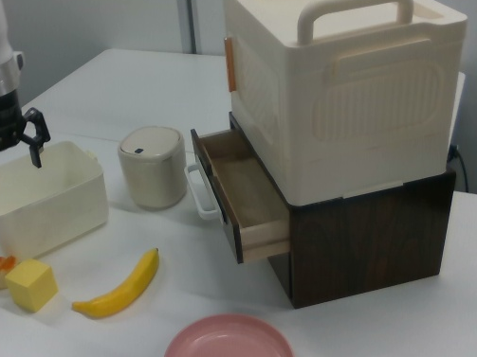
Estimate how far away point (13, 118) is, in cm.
90.5
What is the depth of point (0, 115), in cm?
88.6
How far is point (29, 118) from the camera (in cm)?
96.2
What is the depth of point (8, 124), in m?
0.900
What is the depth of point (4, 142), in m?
0.940
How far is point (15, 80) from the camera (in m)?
0.883
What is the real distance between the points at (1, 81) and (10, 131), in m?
0.104
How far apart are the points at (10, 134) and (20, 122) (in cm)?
2.6
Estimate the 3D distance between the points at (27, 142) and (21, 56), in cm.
14.2
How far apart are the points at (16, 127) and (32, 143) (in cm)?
4.5
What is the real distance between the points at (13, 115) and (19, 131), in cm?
5.2
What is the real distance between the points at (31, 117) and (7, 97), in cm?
8.2
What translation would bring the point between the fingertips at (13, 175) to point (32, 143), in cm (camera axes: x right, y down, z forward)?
3.7, -5.5, -1.6
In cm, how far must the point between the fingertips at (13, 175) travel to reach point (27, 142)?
7.0
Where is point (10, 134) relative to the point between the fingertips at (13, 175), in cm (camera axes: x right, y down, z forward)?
1.0, -6.6, -5.4
